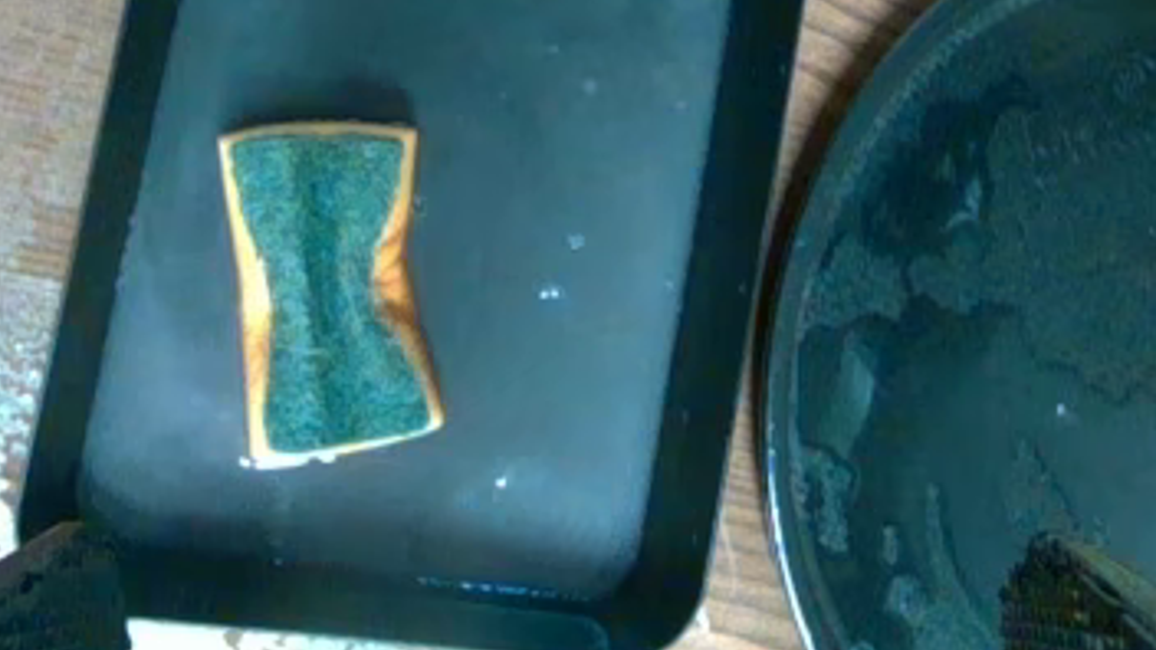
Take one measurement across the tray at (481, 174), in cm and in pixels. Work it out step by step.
True size ~ 19.4 cm
Edge pixels: (111, 94), (759, 234)
Size in pixels = sqrt((759 - 111)**2 + (234 - 94)**2) = 663 px
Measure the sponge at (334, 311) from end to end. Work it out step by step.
True size ~ 9.2 cm
Edge pixels: (315, 121), (348, 451)
Size in pixels = sqrt((348 - 315)**2 + (451 - 121)**2) = 332 px
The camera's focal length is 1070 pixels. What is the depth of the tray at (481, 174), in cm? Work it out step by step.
Depth = focal length * true size / size in pixels = 1070 * 19.4 / 663 = 31.3 cm
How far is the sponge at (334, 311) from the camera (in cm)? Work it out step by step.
Depth = focal length * true size / size in pixels = 1070 * 9.2 / 332 = 29.7 cm
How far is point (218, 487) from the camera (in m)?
0.31
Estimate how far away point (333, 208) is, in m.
0.30
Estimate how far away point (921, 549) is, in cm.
37.0
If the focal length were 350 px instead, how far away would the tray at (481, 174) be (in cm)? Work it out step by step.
Depth = focal length * true size / size in pixels = 350 * 19.4 / 663 = 10.2 cm
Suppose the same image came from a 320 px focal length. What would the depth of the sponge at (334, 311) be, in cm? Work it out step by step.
Depth = focal length * true size / size in pixels = 320 * 9.2 / 332 = 8.9 cm
